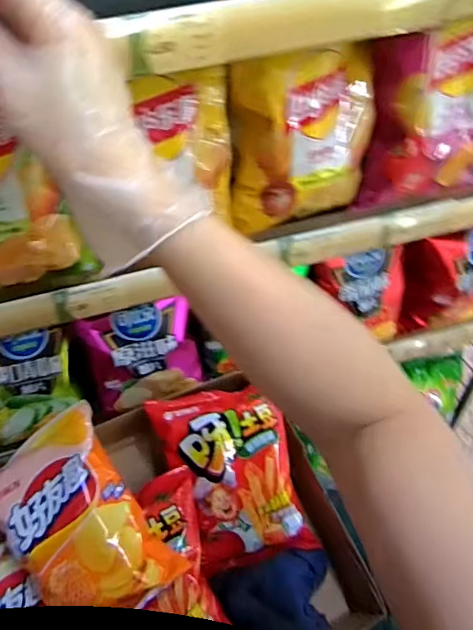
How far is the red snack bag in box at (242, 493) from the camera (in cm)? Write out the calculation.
Opposite edges: (203, 390), (253, 561)
True size ~ 19.4 cm
Size in pixels = sqrt((253 - 203)**2 + (561 - 390)**2) = 178 px
Focal length ~ 500 px
Distance = focal length * true size / size in pixels = 500 * 19.4 / 178 = 54.5 cm
